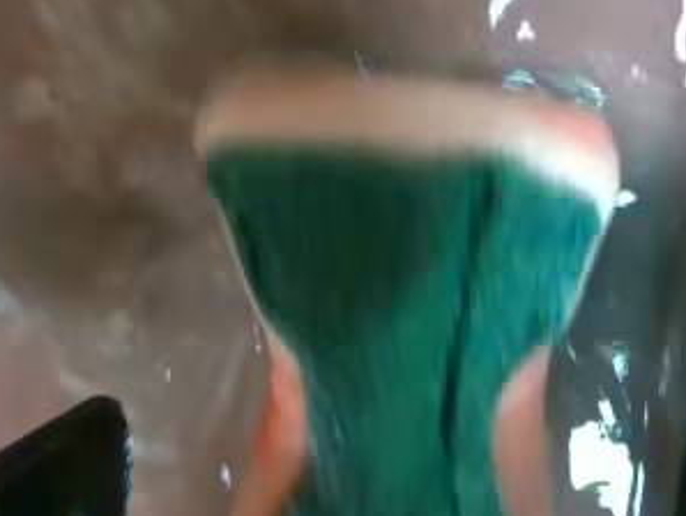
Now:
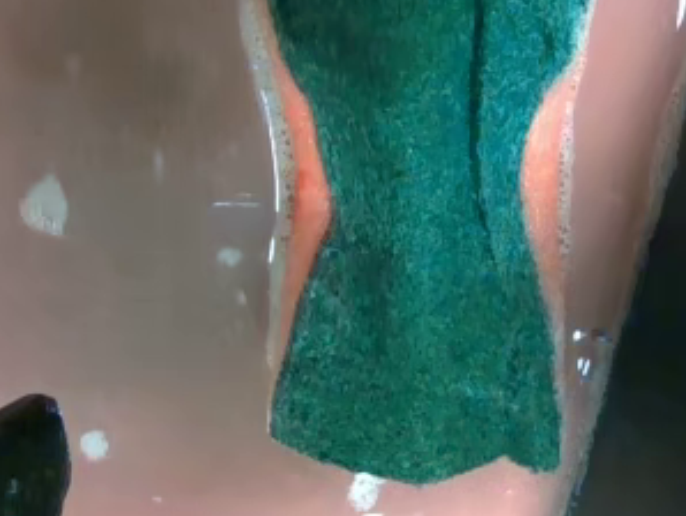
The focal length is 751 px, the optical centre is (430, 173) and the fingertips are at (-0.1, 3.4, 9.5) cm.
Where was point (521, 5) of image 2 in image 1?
[511, 290]
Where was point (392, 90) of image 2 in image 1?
[366, 384]
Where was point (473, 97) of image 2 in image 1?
[450, 380]
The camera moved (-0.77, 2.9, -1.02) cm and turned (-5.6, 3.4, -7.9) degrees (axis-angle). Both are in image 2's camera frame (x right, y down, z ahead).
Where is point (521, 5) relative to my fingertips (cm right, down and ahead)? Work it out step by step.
Same point in image 1: (511, 290)
Lens distortion: small
Corrected for the turn = (511, 290) rotated by (5.6, -3.4, 7.9) degrees = (454, 222)
Shift in y = 222 - 5 = 217 px
Pixels from centre = 222 - 173 = 49 px
Depth = (focal length * move down - pixels from centre * move ahead) / shift = (751 * 2.9 - 49 * (-1.02)) / 217 = (2177.9 - (-49.98)) / 217 = 2227.88 / 217 = 10.3 cm
Right of the camera = (x - centre x) * depth / focal length = (521 - 430) * 10.3 / 751 = 1.2 cm
Down from the camera = (y - centre y) * depth / focal length = (5 - 173) * 10.3 / 751 = -2.3 cm
From the fingertips = (right, down, depth) - fingertips = (1.2, -2.3, 10.3) - (-0.1, 3.4, 9.5) = (1.3, -5.7, 0.8) cm
If I closed now, would that point be between the fingertips? no
